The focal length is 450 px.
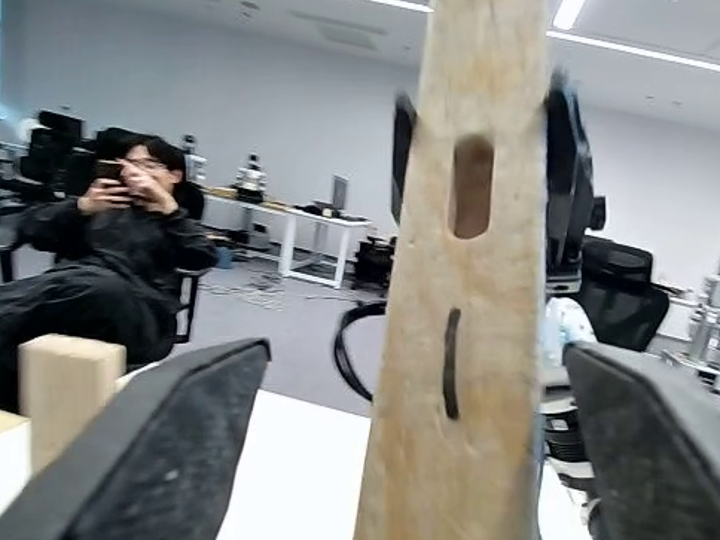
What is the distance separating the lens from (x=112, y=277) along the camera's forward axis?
1.200 m

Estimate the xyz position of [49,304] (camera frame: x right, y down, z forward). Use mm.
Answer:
(-709, 83, 1113)

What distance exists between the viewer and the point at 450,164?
116mm

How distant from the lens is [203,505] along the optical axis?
70mm

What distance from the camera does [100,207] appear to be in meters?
1.433

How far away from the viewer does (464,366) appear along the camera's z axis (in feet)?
0.289

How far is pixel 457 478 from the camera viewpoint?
0.082 meters

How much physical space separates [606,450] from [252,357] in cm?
6.6

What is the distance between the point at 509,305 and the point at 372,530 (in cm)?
5.4

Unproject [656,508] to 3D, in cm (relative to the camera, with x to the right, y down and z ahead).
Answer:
(4.2, 3.4, 5.8)

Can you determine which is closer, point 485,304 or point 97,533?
point 97,533

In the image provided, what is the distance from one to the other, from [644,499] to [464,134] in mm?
91

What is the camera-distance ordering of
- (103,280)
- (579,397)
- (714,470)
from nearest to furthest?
1. (714,470)
2. (579,397)
3. (103,280)

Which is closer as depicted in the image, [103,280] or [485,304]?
[485,304]

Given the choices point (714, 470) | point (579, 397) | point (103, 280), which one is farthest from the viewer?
point (103, 280)

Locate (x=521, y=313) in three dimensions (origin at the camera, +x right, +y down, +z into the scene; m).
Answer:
(0.034, 0.009, 0.090)

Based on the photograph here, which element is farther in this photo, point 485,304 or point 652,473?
point 485,304

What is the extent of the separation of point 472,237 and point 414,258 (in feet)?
0.048

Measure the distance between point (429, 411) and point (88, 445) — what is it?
5.6cm

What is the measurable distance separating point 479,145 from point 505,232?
0.097ft

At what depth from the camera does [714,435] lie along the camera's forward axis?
2.15 inches

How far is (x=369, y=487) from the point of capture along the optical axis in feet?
0.296

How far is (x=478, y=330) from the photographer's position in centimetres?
9.0
